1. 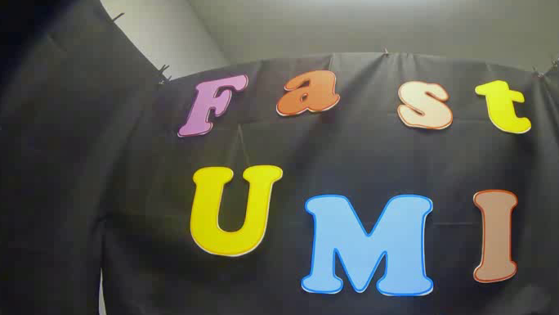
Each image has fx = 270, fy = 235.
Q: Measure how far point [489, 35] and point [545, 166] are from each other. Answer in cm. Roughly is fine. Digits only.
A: 160
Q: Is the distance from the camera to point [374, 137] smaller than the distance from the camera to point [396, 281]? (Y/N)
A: N
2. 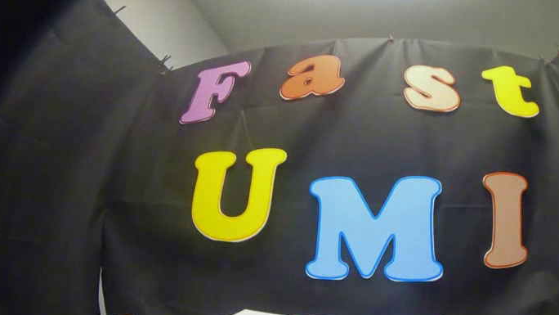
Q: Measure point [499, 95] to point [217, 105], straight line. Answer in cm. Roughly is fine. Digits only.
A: 96
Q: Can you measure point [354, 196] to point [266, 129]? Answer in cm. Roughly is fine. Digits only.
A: 37
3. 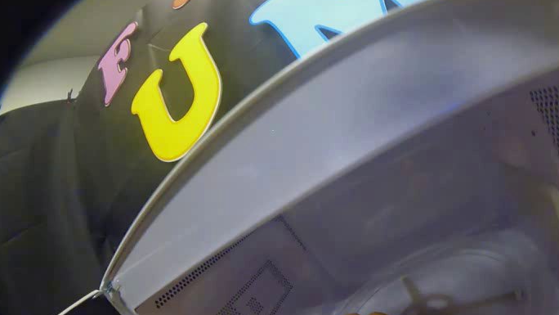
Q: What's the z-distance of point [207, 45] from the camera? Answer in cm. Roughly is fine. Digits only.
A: 51
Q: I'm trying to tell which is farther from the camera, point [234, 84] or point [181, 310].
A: point [234, 84]
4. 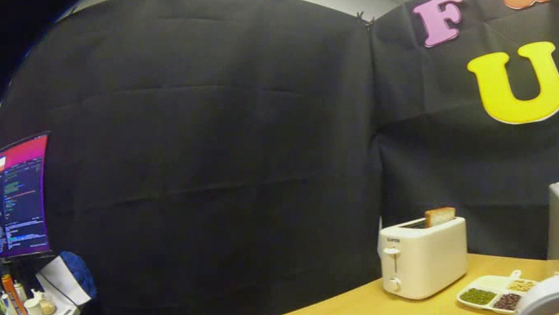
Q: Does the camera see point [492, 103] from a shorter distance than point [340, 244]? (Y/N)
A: Y
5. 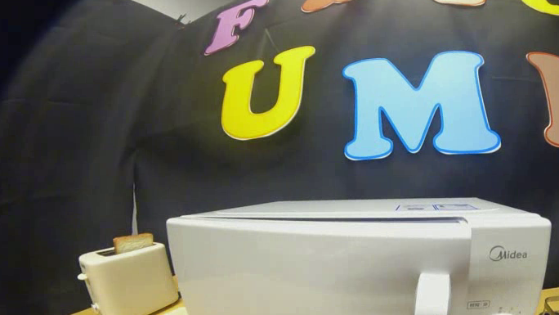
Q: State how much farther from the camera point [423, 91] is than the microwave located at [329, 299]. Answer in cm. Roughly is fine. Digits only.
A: 34
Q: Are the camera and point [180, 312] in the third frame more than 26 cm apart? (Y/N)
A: N
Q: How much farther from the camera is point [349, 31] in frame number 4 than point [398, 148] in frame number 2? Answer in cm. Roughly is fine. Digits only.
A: 44
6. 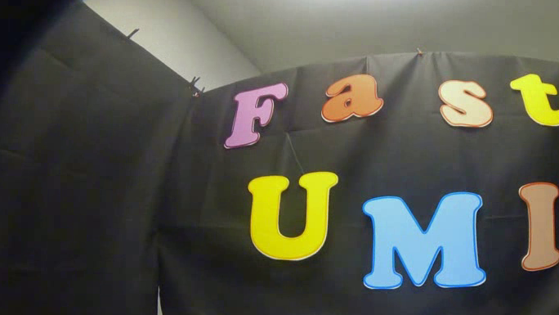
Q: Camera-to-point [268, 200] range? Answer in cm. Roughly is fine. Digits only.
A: 85
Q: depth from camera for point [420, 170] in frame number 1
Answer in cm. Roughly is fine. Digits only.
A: 64
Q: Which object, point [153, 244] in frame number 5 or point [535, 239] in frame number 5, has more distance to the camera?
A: point [153, 244] in frame number 5
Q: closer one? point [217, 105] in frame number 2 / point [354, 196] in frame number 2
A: point [354, 196] in frame number 2
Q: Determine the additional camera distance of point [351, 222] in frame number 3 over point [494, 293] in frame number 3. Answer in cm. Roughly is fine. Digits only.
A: 18
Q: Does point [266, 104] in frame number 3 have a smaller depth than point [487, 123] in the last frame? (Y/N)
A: Y
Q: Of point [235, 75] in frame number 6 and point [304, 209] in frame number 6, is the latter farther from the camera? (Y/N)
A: N
